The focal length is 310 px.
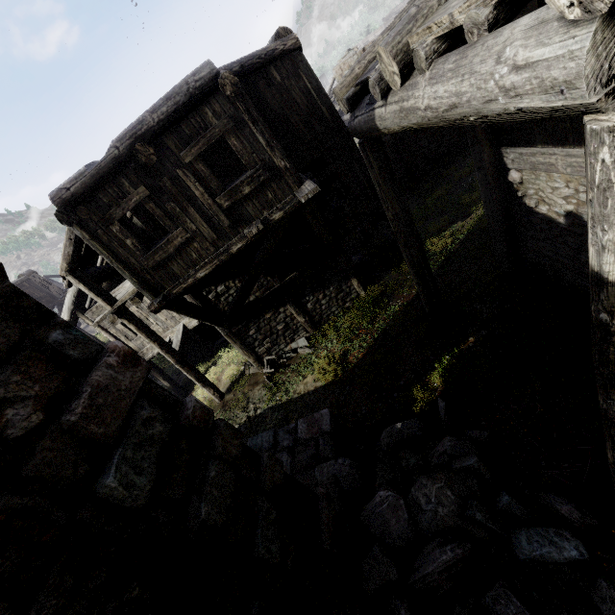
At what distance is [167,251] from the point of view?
7402 millimetres

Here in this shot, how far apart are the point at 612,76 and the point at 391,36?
2.31 m

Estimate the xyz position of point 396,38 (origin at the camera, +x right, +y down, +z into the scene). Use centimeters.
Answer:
(88, -266, 305)

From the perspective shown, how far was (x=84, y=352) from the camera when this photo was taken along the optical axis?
2.33 m

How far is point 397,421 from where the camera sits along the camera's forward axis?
6719 mm

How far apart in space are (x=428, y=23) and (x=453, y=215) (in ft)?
34.4

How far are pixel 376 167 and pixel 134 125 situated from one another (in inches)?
196

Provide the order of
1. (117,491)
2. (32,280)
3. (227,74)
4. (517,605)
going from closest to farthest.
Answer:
(117,491) → (517,605) → (227,74) → (32,280)

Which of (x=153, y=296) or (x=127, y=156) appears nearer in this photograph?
(x=127, y=156)

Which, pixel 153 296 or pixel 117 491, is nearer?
pixel 117 491

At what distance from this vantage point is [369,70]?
446 centimetres

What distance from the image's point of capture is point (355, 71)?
4953mm

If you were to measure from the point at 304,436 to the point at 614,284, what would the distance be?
19.8 feet

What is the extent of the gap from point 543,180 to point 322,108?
6.28 meters

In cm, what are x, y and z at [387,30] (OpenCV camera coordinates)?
(126, -434, 481)

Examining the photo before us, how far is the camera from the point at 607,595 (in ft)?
11.1

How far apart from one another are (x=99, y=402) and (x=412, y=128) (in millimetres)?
4096

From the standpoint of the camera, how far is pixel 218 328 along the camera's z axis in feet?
36.1

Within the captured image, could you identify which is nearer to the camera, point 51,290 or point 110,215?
point 110,215

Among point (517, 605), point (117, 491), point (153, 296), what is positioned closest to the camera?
point (117, 491)

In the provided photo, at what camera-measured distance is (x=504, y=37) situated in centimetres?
197

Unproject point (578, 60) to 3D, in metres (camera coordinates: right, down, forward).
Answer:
(1.33, -1.21, 1.50)

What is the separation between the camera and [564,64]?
5.17 ft
